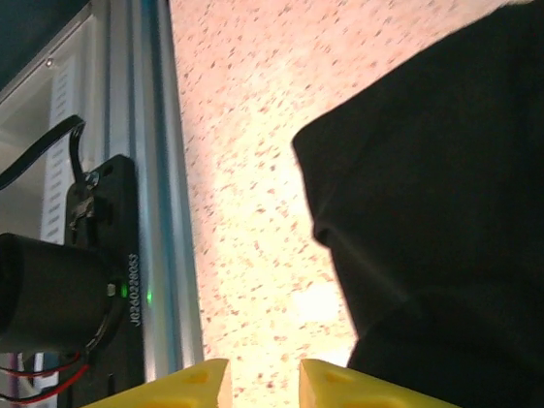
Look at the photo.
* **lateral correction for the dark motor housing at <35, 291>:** Left
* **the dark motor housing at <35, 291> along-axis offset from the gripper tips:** 8.4 centimeters
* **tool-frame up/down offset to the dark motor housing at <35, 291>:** 3.3 centimeters down
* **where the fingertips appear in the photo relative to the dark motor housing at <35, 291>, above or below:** Below
